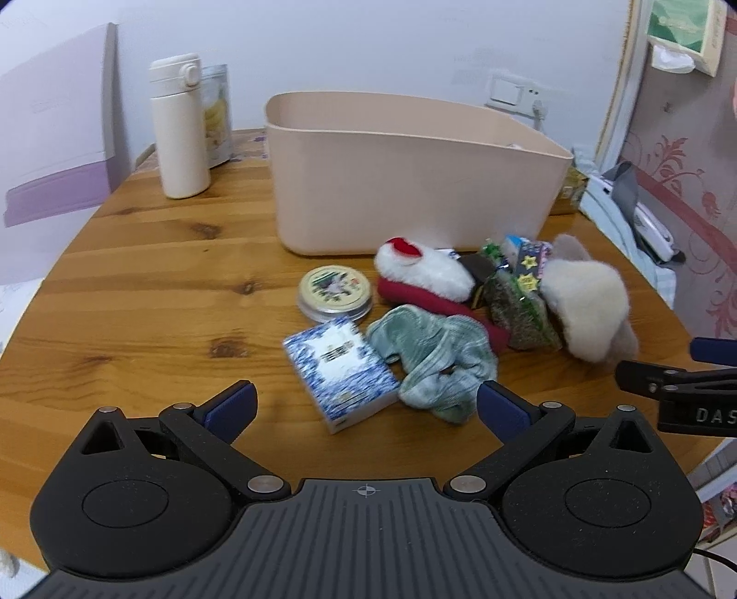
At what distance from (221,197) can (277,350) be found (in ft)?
0.818

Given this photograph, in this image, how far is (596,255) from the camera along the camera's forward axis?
1.218 feet

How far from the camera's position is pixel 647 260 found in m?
0.500

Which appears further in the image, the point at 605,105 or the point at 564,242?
the point at 605,105

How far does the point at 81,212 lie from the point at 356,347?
0.699 metres

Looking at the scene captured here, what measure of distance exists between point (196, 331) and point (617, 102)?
104.2 centimetres

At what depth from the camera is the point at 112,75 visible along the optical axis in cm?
43.8

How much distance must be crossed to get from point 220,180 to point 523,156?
1.214 feet

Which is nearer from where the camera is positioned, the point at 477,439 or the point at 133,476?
the point at 133,476

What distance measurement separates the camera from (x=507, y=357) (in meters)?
0.238

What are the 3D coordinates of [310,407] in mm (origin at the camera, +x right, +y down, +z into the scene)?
(-33, 63, 196)

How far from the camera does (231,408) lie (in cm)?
11.7

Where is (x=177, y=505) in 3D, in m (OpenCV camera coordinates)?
(-0.035, 0.038, 0.049)

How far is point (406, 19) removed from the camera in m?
0.496

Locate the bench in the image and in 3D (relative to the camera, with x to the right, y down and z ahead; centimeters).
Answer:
(138, 277), at (-20.7, -2.2, 26.2)

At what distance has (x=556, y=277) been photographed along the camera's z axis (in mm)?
253

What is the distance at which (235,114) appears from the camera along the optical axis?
581mm

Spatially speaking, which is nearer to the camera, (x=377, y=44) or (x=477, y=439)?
(x=477, y=439)
